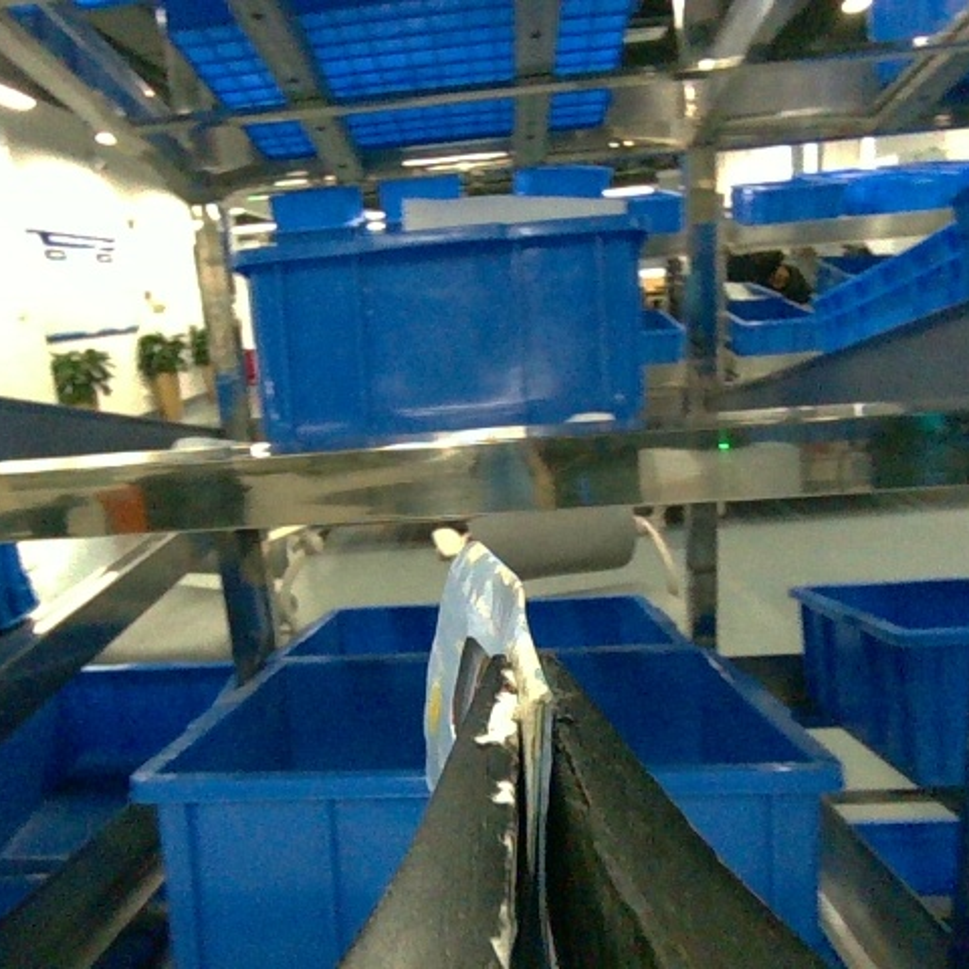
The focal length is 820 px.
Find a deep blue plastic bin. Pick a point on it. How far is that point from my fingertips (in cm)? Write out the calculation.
Where the fingertips would meet: at (521, 686), depth ≈ 10.0 cm
Deep blue plastic bin: at (394, 334), depth ≈ 70.1 cm
Forward = object depth - fingertip depth = 70.1 - 10.0 = 60.1 cm
Right of the fingertips ≈ -5.7 cm
Down from the fingertips ≈ -16.8 cm
Straight-line distance = sqrt(forward^2 + right^2 + down^2) = sqrt(60.1^2 + (-5.7)^2 + (-16.8)^2) = 62.7 cm
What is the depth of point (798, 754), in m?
0.555
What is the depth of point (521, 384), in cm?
69.5
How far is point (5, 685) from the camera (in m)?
0.682
